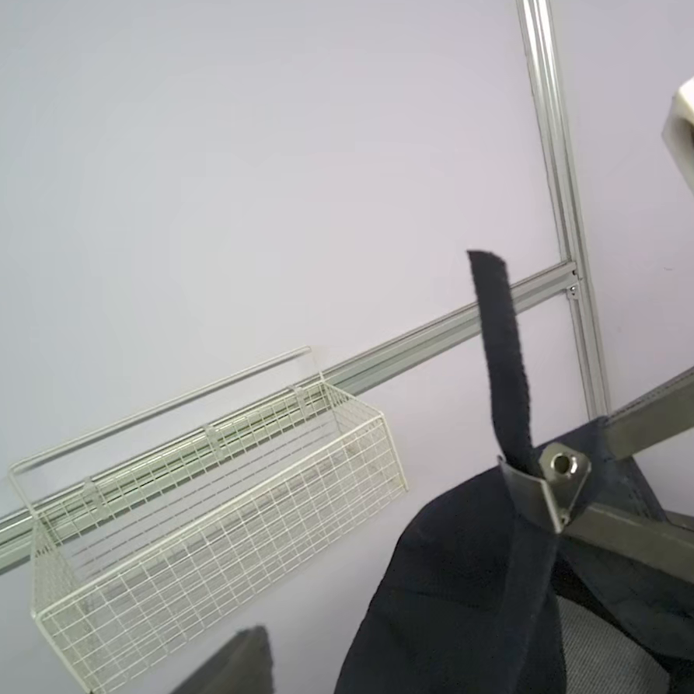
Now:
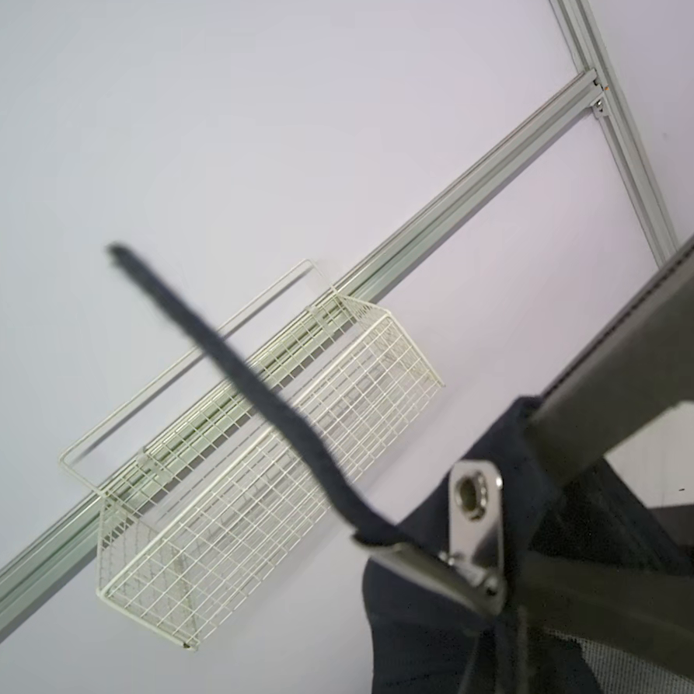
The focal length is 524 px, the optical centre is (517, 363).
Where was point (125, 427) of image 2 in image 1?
[83, 452]
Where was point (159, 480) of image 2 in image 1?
[96, 514]
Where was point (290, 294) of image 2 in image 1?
[280, 370]
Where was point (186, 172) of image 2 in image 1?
[231, 244]
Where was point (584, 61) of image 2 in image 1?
[569, 253]
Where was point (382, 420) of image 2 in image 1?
[323, 508]
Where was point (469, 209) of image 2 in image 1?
[452, 340]
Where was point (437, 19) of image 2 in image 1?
[467, 191]
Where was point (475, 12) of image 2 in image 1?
[496, 194]
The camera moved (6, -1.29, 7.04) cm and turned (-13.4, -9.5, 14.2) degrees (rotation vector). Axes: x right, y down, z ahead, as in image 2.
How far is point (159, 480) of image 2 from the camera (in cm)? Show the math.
In image 1: (96, 514)
Lens distortion: small, but non-square pixels can throw off triangulation
Depth ≈ 47.6 cm
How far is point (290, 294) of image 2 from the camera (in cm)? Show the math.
In image 1: (280, 370)
Lens distortion: small
Without the rotation = (280, 370) rotated by (13.4, 9.5, -14.2) degrees = (369, 295)
Parallax in x = 369 - 290 = 79 px
Pixels from centre = 369 - 517 = -148 px
Depth = (focal length · move right - pixels from centre · move ahead) / parallax = (524 · 6 - (-148) · 7.04) / 79 = (3144 - (-1041.92)) / 79 = 4185.92 / 79 = 53.0 cm
